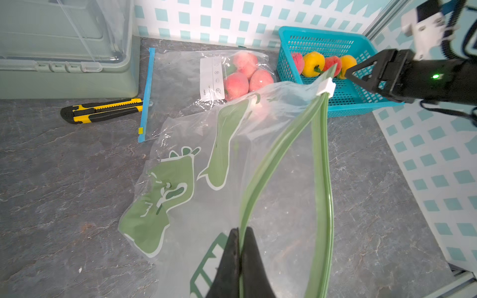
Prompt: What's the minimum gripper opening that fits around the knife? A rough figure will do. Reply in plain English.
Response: The breadth of the knife is about 38 mm.

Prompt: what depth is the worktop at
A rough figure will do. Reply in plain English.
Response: The camera sees the worktop at a depth of 302 mm.

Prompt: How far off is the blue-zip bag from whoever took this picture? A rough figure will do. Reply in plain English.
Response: The depth of the blue-zip bag is 440 mm.

